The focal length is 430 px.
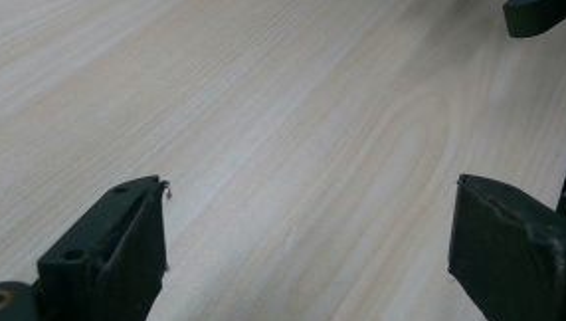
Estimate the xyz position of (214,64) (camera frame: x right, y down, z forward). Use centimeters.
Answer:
(-3.0, -4.2, 18.8)

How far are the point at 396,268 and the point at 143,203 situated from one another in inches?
3.71

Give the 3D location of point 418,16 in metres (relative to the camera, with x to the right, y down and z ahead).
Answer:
(0.074, -0.078, 0.237)

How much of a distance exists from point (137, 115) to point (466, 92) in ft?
0.49

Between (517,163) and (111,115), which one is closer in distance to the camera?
(111,115)

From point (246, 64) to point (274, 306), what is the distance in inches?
4.22

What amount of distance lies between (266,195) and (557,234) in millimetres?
98

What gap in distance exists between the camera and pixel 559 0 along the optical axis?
16.6 centimetres

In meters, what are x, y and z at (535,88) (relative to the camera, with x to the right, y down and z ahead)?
(0.126, -0.036, 0.218)

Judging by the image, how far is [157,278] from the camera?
0.09 metres

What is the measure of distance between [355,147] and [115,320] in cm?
12.3

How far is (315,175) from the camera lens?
0.16 meters

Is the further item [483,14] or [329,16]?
[483,14]

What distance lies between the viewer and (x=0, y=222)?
13.1 centimetres

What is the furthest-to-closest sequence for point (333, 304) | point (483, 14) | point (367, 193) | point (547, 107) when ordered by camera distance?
point (483, 14) > point (547, 107) > point (367, 193) > point (333, 304)

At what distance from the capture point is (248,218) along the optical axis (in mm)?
147

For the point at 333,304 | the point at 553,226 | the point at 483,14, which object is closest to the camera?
the point at 553,226

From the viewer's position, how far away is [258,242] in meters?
0.14

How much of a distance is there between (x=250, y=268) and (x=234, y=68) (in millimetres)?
92

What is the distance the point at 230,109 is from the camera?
174 mm

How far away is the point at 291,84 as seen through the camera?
0.19 meters

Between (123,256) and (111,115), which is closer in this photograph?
(123,256)

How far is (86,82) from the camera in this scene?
0.17m
